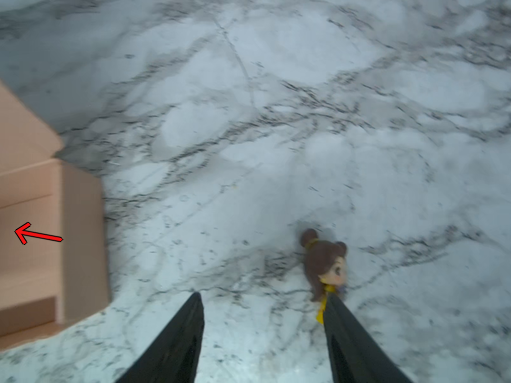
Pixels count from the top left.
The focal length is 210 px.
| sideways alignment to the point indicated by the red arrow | left 22.4 cm |
